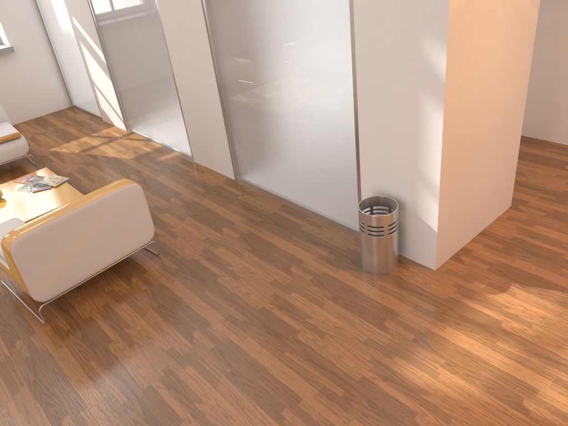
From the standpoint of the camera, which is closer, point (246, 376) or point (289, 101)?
point (246, 376)

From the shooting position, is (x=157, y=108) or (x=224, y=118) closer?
(x=224, y=118)

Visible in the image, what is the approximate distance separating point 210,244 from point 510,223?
7.19 ft

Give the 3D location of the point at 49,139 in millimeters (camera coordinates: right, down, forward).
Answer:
(-2954, -926, 6200)

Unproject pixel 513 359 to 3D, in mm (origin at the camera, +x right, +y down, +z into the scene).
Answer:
(1174, 746, 2512)

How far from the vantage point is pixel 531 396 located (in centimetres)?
231

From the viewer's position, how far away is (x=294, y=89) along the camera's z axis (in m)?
3.47

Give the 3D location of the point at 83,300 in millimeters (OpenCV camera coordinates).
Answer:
(-1358, 595, 3331)

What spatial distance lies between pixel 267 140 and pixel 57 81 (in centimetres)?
461

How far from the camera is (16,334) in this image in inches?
123

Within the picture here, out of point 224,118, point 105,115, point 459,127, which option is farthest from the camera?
point 105,115

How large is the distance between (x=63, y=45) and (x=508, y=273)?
616cm

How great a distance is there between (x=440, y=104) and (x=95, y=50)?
4579mm

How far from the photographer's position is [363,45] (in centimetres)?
283

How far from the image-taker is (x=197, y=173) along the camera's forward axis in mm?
4841

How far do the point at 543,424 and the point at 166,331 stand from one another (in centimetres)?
204

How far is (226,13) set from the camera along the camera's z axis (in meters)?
3.68

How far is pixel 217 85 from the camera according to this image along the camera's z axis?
4.16m

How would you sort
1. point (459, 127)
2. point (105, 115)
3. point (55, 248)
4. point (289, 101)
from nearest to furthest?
point (459, 127) < point (55, 248) < point (289, 101) < point (105, 115)

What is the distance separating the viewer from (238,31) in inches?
144

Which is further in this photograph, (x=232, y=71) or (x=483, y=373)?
(x=232, y=71)

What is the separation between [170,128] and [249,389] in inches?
134

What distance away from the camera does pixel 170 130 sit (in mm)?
5236
